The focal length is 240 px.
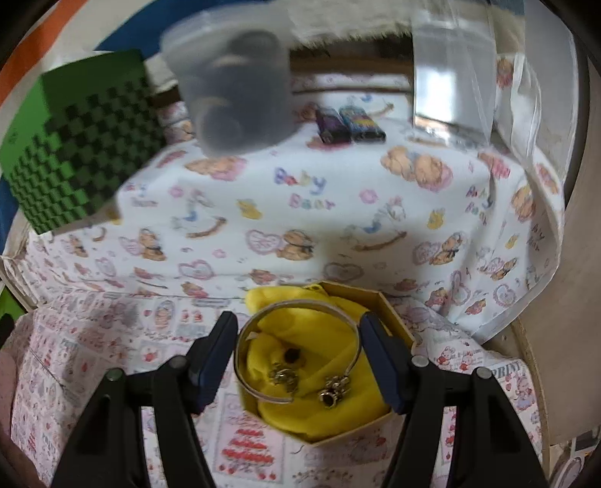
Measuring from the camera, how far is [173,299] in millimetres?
236

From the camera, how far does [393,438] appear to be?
0.383 ft

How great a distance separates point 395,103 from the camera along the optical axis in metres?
0.187

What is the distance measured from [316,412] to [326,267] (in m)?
0.115

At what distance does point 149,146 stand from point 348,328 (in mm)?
258

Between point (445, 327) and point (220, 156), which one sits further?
point (445, 327)

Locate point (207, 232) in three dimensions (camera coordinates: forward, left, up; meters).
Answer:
(0.174, 0.073, 0.010)

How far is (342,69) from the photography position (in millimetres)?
188

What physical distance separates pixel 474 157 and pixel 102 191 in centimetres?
28.1

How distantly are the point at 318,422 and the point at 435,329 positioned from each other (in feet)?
0.467

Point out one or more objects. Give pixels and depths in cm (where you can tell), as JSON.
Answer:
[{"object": "translucent plastic cup", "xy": [232, 81], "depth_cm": 11.6}, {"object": "small hexagonal gold box", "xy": [381, 303], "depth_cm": 16.2}, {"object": "silver bangle", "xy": [301, 305]}]

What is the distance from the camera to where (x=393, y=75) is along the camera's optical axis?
7.07 inches

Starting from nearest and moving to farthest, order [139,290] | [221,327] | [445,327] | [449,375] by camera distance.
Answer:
[449,375]
[221,327]
[445,327]
[139,290]

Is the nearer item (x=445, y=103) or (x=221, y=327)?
(x=221, y=327)

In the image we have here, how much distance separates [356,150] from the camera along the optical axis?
13.3 centimetres

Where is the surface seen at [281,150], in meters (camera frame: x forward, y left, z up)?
(0.143, 0.012, 0.061)

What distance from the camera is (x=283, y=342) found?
17.0cm

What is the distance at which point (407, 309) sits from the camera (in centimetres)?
20.7
